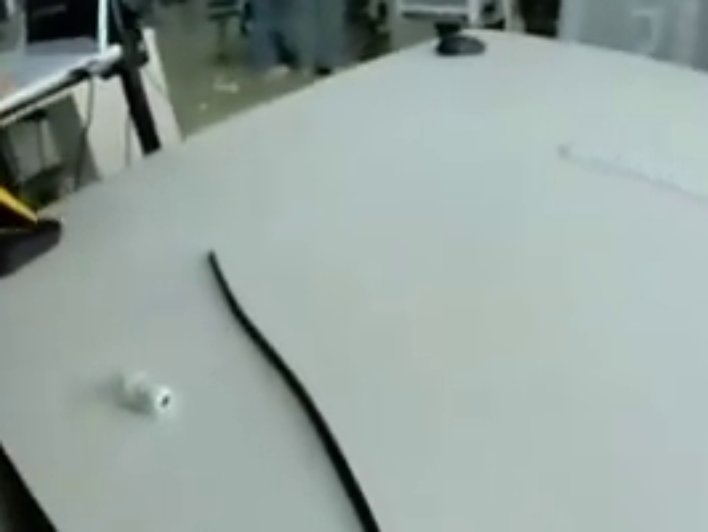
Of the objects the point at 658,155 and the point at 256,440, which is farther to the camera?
the point at 658,155

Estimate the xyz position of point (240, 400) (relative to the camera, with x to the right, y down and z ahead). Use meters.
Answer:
(-0.066, 0.080, 0.324)

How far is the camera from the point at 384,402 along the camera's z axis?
1.031ft

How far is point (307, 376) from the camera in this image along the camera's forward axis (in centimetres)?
33.7

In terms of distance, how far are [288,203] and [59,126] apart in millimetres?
1880

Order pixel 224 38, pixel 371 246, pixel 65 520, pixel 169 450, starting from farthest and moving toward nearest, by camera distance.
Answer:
pixel 224 38, pixel 371 246, pixel 169 450, pixel 65 520

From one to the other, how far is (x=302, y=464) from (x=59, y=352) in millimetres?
215

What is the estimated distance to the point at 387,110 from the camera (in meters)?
0.739

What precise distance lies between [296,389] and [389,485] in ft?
0.291

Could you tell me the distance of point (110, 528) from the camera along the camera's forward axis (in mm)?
248

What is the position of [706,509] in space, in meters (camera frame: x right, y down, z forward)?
(0.187, 0.116, 0.228)

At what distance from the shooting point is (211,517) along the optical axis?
0.835ft

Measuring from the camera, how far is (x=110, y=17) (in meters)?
0.705

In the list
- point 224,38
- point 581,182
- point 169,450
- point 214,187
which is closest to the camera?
point 169,450

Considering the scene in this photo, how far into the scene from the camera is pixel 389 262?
1.423 ft

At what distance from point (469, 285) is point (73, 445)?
0.287 m

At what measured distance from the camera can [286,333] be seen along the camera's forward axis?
372 mm

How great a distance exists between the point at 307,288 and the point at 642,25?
3.294ft

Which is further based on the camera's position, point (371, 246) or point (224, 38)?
point (224, 38)

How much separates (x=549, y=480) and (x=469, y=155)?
40.1 cm

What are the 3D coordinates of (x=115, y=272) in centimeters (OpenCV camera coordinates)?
(-20.6, 0.4, 45.9)

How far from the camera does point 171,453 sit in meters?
0.290
